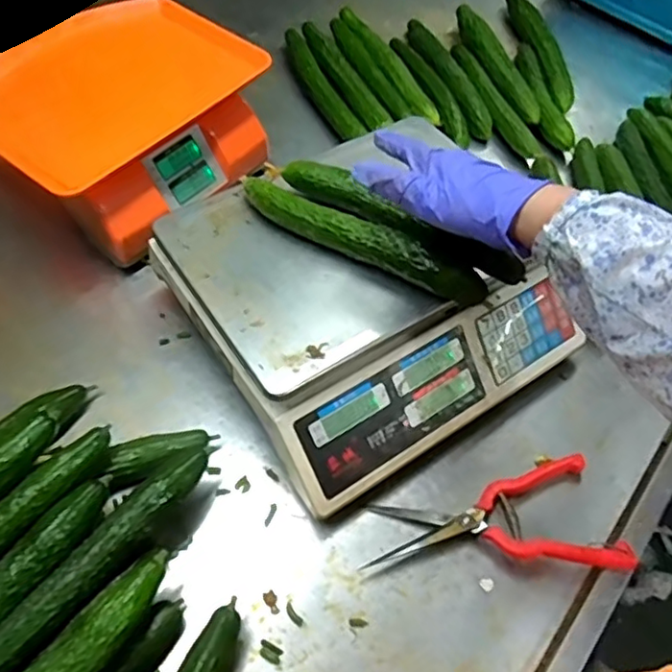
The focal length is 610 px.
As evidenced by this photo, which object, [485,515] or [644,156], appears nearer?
[485,515]

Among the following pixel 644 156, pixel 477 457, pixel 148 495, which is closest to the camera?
pixel 148 495

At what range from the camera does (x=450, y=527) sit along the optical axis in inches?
20.56

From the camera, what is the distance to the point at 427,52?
2.912 feet

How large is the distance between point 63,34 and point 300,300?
0.455 metres

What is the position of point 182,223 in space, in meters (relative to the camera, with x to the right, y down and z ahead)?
(-0.143, -0.105, 0.571)

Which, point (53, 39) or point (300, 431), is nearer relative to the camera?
point (300, 431)

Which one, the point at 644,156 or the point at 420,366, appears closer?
the point at 420,366

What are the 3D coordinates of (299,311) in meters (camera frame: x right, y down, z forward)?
(-0.031, -0.021, 0.520)

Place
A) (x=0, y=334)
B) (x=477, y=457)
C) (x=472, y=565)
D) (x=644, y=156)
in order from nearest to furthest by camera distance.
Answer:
(x=472, y=565)
(x=477, y=457)
(x=0, y=334)
(x=644, y=156)

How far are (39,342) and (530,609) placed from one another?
1.754 feet

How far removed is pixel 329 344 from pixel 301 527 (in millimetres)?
170

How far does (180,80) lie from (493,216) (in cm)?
43.9

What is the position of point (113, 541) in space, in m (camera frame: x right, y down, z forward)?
(-0.165, 0.153, 0.456)

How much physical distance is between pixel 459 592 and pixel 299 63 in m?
0.706

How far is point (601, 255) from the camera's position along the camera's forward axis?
381mm

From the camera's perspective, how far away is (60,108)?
0.646 metres

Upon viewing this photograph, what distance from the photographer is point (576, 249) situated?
1.275 ft

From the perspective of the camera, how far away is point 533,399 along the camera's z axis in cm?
62.3

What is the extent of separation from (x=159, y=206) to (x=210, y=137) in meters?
0.101

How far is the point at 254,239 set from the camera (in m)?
0.567

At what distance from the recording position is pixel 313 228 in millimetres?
543

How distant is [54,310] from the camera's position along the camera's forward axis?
2.171 feet
